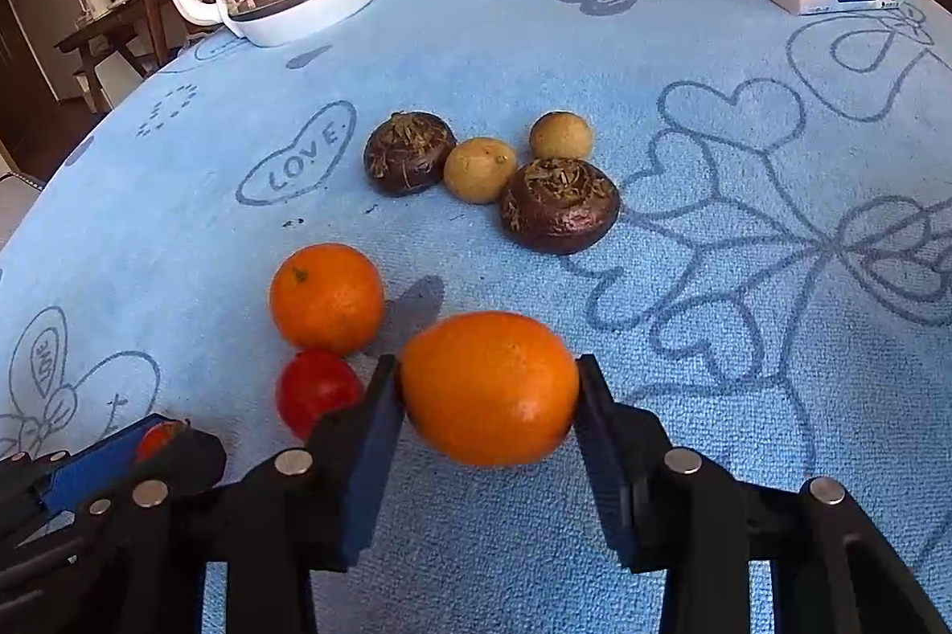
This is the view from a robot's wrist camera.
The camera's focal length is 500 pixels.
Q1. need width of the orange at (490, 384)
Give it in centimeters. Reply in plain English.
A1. I'd put it at 3.9 cm.

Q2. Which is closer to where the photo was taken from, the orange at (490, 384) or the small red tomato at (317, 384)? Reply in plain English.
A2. The nearer one is the orange.

